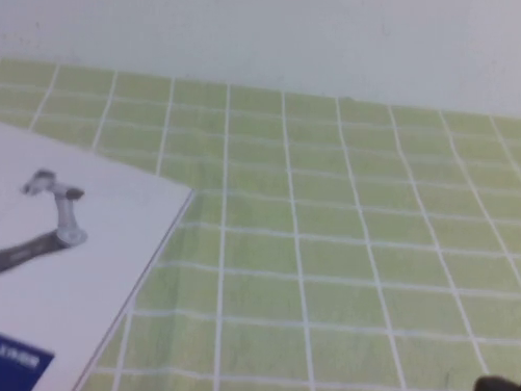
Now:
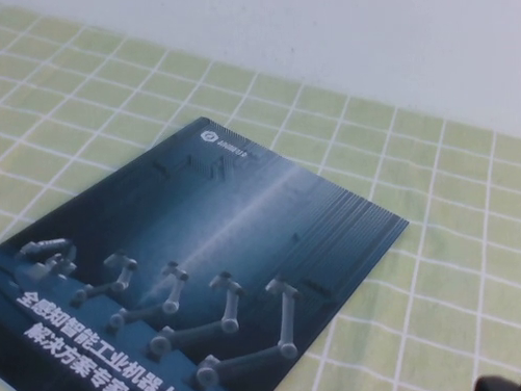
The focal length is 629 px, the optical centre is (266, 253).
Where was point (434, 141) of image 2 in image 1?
[220, 108]
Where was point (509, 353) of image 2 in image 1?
[340, 312]
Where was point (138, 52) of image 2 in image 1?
out of view
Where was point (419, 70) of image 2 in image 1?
[188, 31]
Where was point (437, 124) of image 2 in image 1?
[221, 90]
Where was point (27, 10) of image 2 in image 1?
out of view
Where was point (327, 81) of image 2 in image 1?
[87, 58]
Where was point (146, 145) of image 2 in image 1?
out of view
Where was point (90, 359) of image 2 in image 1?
out of view
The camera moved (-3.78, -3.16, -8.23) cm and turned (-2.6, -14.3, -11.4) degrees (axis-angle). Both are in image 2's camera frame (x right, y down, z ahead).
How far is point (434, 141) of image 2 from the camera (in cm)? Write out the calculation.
Same point in image 1: (220, 108)
Lens distortion: small
Without the rotation = (220, 108) rotated by (2.6, 14.3, 11.4) degrees = (411, 84)
Disparity in y = 84 - 141 = -57 px
Pixels from centre = 84 - 253 = -169 px
Depth = (focal length * move down - pixels from centre * move ahead) / disparity = (629 * (-3.16) - (-169) * (-8.23)) / (-57) = (-1987.64 - 1390.87) / (-57) = -3378.51 / (-57) = 59.3 cm
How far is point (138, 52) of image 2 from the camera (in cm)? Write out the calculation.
Same point in image 1: out of view, so can't triangulate
Depth ~ 62.5 cm
